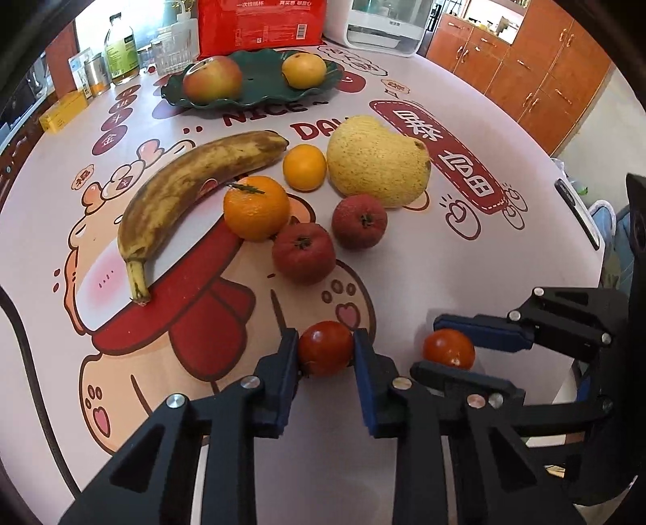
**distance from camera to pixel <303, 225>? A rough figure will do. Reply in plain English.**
Looks like 5 inches.

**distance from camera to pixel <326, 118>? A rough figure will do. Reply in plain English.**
Looks like 9 inches.

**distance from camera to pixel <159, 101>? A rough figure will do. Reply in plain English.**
Looks like 9 inches.

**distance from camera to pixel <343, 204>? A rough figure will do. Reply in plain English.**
Looks like 6 inches.

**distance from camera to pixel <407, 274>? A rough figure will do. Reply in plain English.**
Looks like 6 inches.

